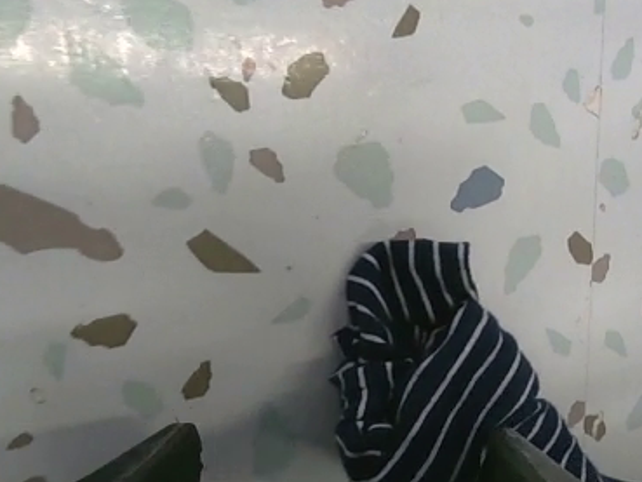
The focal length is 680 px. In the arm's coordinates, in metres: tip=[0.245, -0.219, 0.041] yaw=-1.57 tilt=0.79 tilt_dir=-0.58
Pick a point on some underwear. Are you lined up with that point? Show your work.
Underwear: at (420, 413)
Going straight down, the gripper lands at: (280, 399)
Offset right in the image ~ 0.021 m
Offset up in the image ~ 0.003 m
Image right, in the arm's axes = (cos(yaw), sin(yaw)) = (cos(-1.57), sin(-1.57)) = (0.001, -1.000)
Image up, in the arm's axes = (-sin(yaw), cos(yaw)) = (1.000, 0.001)
Move = offset right * image right + offset up * image up = 0.021 * (0.001, -1.000) + 0.003 * (1.000, 0.001) = (0.003, -0.021) m
New position = tip + move = (0.245, -0.219) + (0.003, -0.021) = (0.248, -0.240) m
Distance to move = sqrt(0.003**2 + (-0.021)**2) = 0.021 m
Lined up (within 0.02 m)? 0.021 >= 0.02, so no
